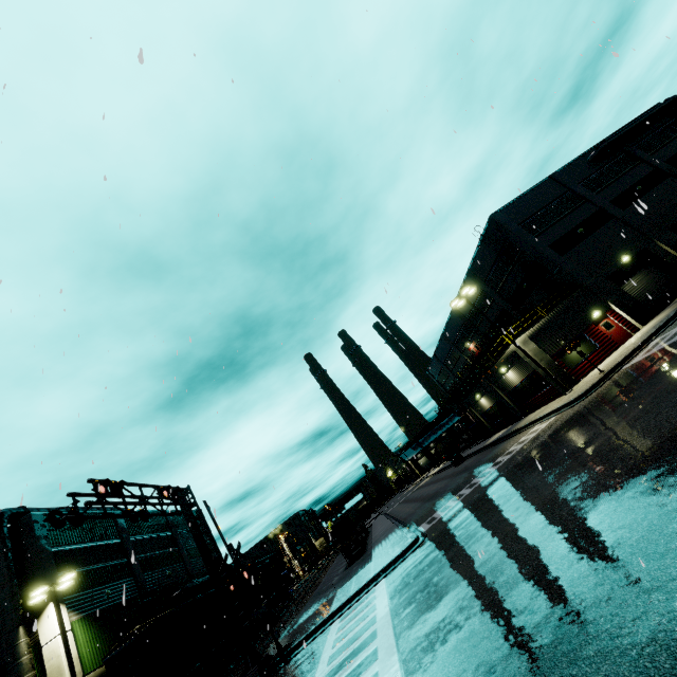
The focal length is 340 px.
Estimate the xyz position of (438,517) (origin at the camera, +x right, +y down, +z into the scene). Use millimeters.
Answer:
(5532, 9923, 18734)

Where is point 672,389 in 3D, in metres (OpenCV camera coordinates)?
(9.40, 1.45, 9.54)

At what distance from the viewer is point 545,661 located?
4180mm

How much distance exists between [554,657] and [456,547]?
783 centimetres

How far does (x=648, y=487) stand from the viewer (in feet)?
19.6

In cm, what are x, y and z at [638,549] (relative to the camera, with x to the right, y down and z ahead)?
(420, 296, 475)

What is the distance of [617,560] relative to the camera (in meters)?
4.88

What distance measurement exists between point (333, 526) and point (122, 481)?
122 ft

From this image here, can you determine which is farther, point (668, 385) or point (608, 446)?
point (668, 385)

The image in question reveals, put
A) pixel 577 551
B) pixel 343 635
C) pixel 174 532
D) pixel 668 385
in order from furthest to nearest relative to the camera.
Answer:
pixel 174 532, pixel 343 635, pixel 668 385, pixel 577 551

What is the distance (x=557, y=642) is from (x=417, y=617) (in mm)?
5153

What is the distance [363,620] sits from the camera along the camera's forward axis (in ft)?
38.1

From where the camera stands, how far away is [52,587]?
64.2 ft

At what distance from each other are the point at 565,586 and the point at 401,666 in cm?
383

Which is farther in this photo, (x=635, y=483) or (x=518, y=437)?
(x=518, y=437)

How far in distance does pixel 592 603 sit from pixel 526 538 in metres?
3.65

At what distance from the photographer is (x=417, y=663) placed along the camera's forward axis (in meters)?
6.39

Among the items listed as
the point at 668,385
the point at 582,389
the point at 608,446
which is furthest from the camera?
the point at 582,389

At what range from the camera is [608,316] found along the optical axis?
26.1 meters

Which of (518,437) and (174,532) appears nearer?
(518,437)

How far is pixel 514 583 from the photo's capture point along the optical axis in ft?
21.0

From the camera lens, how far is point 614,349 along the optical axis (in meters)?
24.8

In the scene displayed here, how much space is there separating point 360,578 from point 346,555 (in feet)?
73.8
